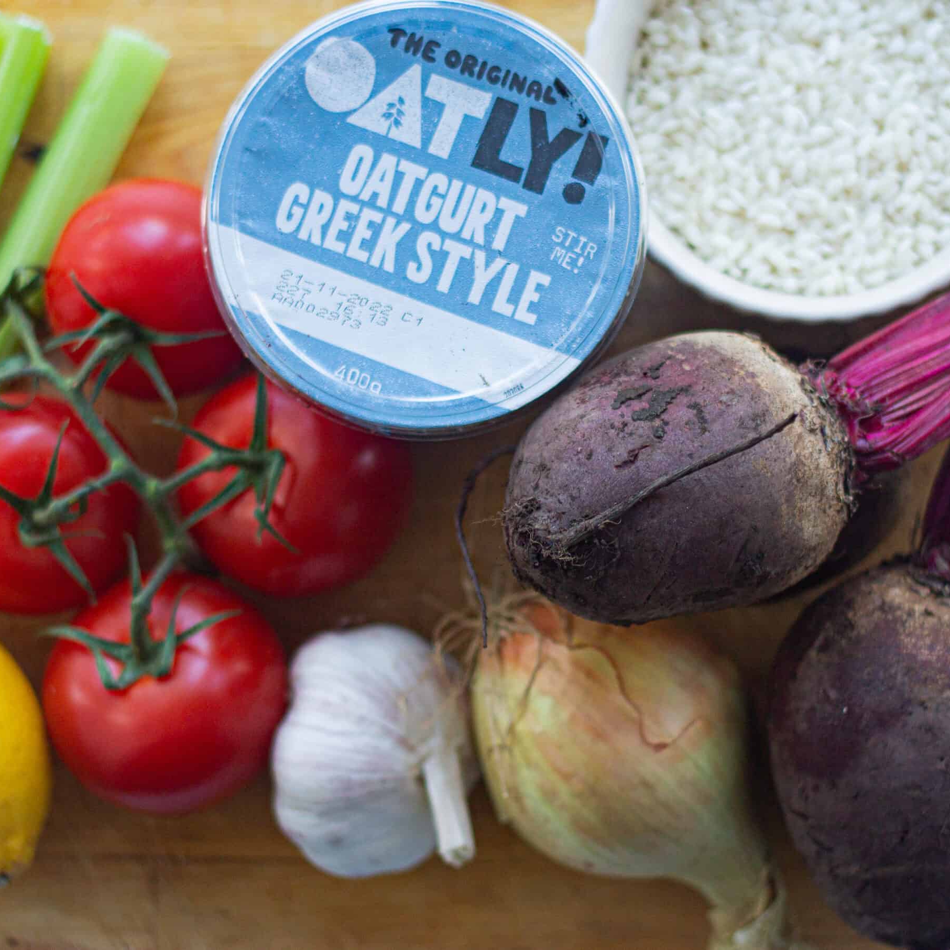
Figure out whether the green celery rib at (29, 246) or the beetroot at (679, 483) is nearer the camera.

the beetroot

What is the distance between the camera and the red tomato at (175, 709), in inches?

14.3 in

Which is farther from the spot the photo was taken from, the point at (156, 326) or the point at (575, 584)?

the point at (156, 326)

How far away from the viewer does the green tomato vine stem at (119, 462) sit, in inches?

13.4 in

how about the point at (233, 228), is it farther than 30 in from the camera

no

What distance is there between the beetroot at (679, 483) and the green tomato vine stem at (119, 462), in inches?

5.4 in

